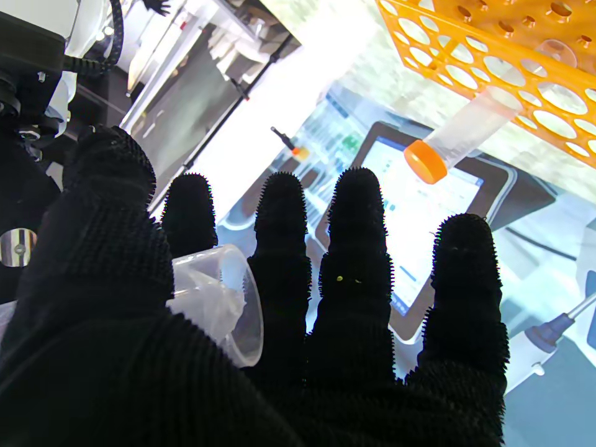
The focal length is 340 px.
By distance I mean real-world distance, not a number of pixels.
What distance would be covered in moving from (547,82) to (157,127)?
230.7cm

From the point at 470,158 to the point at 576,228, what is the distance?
0.797ft

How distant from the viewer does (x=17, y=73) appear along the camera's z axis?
116 mm

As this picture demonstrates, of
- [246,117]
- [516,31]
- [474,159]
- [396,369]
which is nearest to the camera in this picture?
[516,31]

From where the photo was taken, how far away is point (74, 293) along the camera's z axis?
0.193ft

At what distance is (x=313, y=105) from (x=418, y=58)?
83.3 centimetres

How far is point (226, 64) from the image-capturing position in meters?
1.86

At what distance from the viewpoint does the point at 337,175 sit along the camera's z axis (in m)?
0.98

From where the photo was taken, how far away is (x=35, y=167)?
0.512 feet

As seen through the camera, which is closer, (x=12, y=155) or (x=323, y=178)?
(x=12, y=155)

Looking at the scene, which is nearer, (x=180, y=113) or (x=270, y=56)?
(x=270, y=56)

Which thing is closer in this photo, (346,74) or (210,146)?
(346,74)

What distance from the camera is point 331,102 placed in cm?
104.0

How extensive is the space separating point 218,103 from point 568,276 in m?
1.45

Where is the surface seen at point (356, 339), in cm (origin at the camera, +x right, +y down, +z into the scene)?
(1.9, 3.8, 11.3)

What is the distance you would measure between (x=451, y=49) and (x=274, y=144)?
3.019 feet

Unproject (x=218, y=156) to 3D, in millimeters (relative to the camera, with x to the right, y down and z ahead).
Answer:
(-327, -274, 1365)

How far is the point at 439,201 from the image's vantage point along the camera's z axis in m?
0.76

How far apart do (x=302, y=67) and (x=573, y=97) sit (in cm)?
118.6

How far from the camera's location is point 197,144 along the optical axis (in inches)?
58.31

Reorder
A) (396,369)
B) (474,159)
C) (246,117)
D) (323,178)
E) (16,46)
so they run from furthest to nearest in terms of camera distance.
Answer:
(246,117) > (323,178) > (474,159) > (396,369) > (16,46)

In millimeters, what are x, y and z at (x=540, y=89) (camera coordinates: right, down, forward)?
(145, -81, 219)

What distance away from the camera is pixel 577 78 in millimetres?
187
